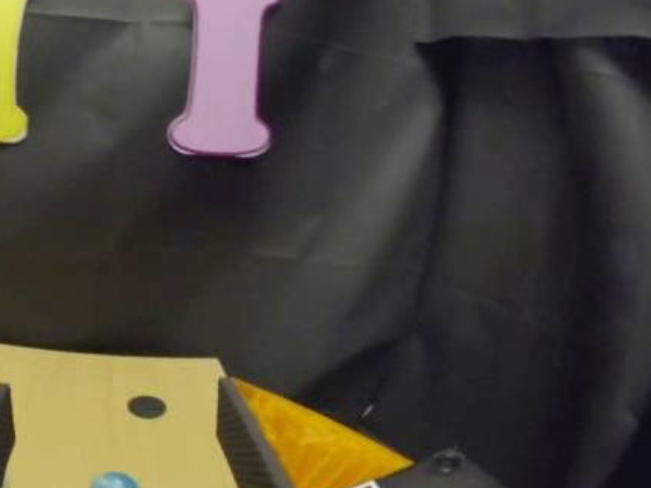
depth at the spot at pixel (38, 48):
0.60 meters.
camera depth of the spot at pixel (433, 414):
0.94 meters.
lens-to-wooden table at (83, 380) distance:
0.67 meters.
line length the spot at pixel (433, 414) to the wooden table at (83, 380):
0.66 meters.
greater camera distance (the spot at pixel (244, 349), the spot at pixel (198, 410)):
The spot at pixel (244, 349).
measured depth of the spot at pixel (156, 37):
0.67 meters.
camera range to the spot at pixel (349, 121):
0.84 meters.
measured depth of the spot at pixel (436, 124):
0.91 meters.
